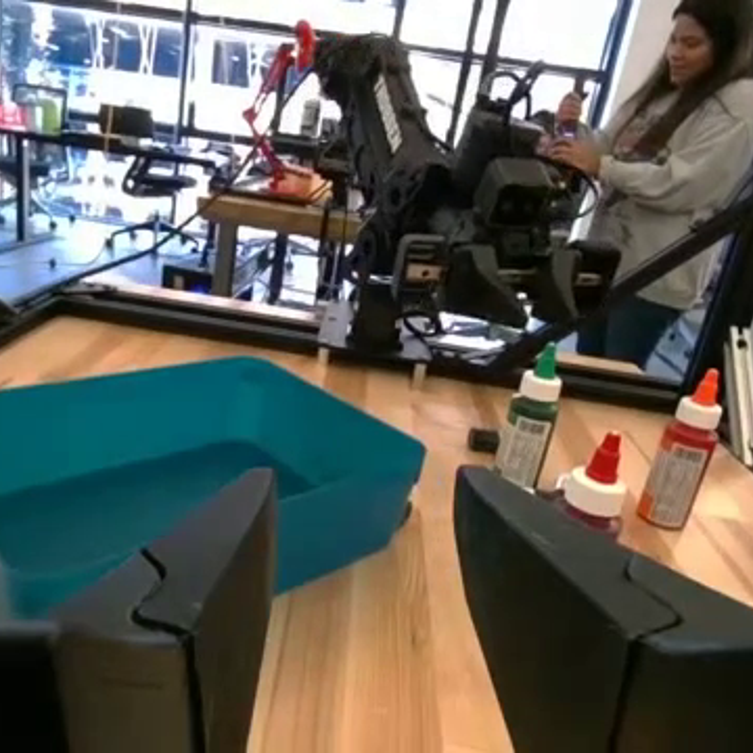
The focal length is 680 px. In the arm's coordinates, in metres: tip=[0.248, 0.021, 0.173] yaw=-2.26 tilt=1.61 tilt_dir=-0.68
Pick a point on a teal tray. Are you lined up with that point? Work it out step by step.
Teal tray: at (160, 471)
Where the gripper would land if lowered vertically: below the picture
Offset right in the picture ≈ -0.093 m
Offset up in the picture ≈ 0.333 m
Picture right, in the arm's axes = (cos(yaw), sin(yaw)) = (cos(-2.26), sin(-2.26)) = (-0.636, -0.772)
Picture up, in the arm's axes = (-sin(yaw), cos(yaw)) = (0.772, -0.636)
Move = offset right * picture right + offset up * picture up = -0.093 * (-0.636, -0.772) + 0.333 * (0.772, -0.636) = (0.316, -0.140) m
Target = tip + move = (0.248, 0.021) + (0.316, -0.140) = (0.564, -0.119) m
Length of the move = sqrt(0.316^2 + (-0.140)^2) = 0.346 m
Lined up (within 0.02 m)? 0.346 >= 0.02, so no
